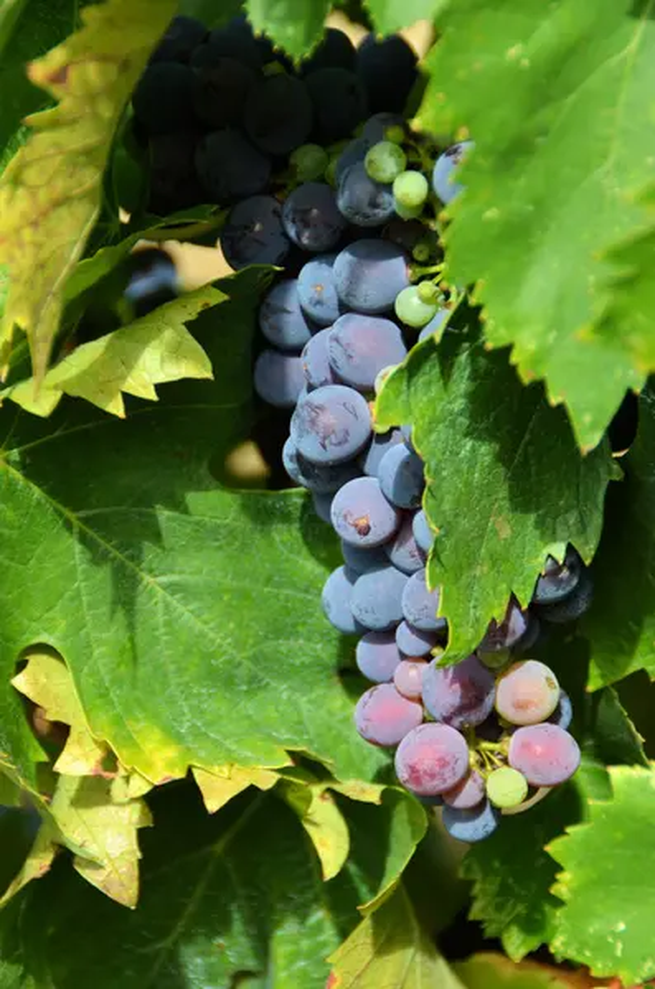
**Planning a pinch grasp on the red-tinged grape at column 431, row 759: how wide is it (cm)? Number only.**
1.4

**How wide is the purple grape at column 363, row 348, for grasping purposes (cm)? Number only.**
1.5

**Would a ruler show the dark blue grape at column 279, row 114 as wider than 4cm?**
no

